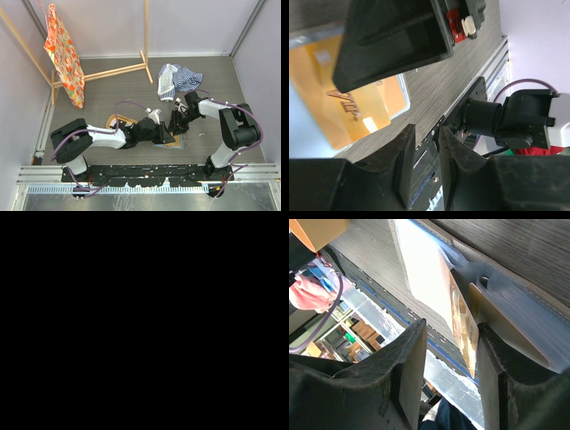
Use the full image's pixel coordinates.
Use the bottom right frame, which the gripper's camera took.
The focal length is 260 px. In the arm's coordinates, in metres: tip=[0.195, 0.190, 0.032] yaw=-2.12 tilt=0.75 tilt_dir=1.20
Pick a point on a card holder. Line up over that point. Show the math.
Card holder: pixel (558, 327)
Spot straight below the gripper: (459, 317)
Offset right in the picture ~ 0.047 m
Offset up in the picture ~ 0.035 m (measured parallel to the ground, though from here the point appears below the landing spot)
Picture right, in the arm's axes = (cos(yaw), sin(yaw)) = (cos(-2.12), sin(-2.12)) = (-0.522, -0.853)
Picture up, in the arm's axes = (-sin(yaw), cos(yaw)) = (0.853, -0.522)
Move = offset right * picture right + offset up * picture up = 0.047 * (-0.522, -0.853) + 0.035 * (0.853, -0.522) = (0.005, -0.058) m
New position = tip + move = (0.195, 0.190) + (0.005, -0.058) = (0.200, 0.132) m
Length of the move = sqrt(0.005**2 + (-0.058)**2) = 0.058 m
Lined up before the move (within 0.02 m)? 0.058 >= 0.02, so no
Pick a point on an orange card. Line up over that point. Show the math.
Orange card: pixel (464, 317)
Spot straight below the gripper: (459, 317)
Offset right in the picture ~ 0.004 m
Offset up in the picture ~ 0.005 m
Picture right, in the arm's axes = (cos(yaw), sin(yaw)) = (cos(-2.12), sin(-2.12)) = (-0.522, -0.853)
Picture up, in the arm's axes = (-sin(yaw), cos(yaw)) = (0.853, -0.522)
Move = offset right * picture right + offset up * picture up = 0.004 * (-0.522, -0.853) + 0.005 * (0.853, -0.522) = (0.002, -0.006) m
New position = tip + move = (0.195, 0.190) + (0.002, -0.006) = (0.197, 0.184) m
Length of the move = sqrt(0.002**2 + (-0.006)**2) = 0.006 m
Lined up before the move (within 0.02 m)? 0.006 < 0.02, so yes
